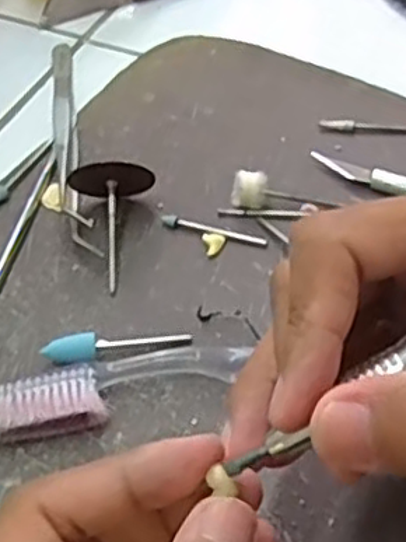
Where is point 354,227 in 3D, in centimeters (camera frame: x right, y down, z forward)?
(3.5, -1.0, 19.2)

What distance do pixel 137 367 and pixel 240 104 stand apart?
141mm

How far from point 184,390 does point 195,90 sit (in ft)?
0.500

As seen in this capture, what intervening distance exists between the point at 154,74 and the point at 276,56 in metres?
0.058

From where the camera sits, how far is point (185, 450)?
200 mm

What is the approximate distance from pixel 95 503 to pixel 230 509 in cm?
3.1

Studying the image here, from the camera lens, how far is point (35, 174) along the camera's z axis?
34.4 centimetres

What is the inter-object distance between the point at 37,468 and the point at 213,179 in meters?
0.133

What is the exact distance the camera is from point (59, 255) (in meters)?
0.317

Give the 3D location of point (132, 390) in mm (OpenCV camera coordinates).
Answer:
(-24, 39, 280)

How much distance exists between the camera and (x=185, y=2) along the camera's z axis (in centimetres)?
42.1

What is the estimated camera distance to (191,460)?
200mm

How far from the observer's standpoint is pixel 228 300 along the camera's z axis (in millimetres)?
297

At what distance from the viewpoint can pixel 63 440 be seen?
0.270 m

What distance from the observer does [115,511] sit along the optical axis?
7.72 inches

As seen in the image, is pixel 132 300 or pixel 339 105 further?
pixel 339 105

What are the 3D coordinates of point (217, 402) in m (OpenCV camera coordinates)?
(0.005, 0.042, 0.274)

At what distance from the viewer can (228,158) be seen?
0.341 meters

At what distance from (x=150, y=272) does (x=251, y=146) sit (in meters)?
0.075
